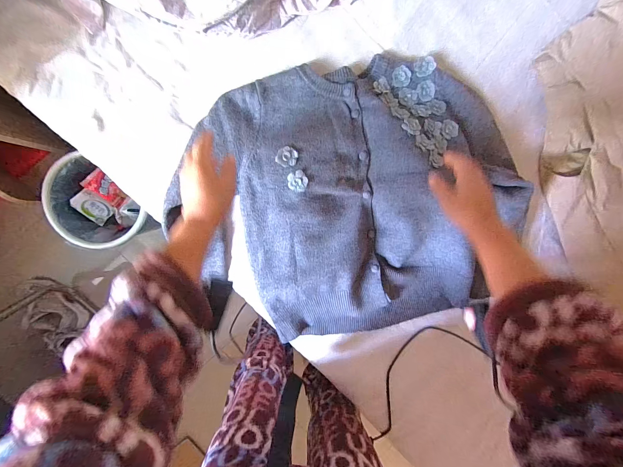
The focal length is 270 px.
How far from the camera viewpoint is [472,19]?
1.860ft

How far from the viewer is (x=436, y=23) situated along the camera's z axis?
1.848 feet

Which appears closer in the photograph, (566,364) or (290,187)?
(566,364)

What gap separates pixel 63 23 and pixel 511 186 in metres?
0.918

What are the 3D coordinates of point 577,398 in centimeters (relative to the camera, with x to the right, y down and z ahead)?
(21.8, 13.5, 21.8)

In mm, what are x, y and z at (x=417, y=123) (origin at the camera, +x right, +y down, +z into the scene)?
(203, -212, 512)

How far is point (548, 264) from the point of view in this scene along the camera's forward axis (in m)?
0.640

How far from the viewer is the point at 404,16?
55.0cm

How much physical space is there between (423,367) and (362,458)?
236 mm

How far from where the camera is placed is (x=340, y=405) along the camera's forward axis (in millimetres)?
654

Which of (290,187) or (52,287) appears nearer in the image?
(290,187)

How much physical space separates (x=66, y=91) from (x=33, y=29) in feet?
0.355

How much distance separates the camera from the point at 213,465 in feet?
1.507

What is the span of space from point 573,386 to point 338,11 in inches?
26.65

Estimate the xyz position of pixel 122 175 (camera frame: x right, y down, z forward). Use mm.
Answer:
(-393, -121, 558)

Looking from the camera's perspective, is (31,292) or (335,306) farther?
(31,292)

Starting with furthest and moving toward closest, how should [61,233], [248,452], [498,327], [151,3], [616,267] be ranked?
[61,233] > [616,267] > [248,452] > [151,3] > [498,327]

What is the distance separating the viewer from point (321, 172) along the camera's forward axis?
511mm

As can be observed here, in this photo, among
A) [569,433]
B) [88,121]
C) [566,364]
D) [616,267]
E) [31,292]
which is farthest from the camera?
[31,292]

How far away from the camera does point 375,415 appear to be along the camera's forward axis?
0.631 metres

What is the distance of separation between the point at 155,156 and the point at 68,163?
0.429 m

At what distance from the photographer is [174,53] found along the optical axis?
20.74 inches

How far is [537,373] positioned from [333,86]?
1.722 feet
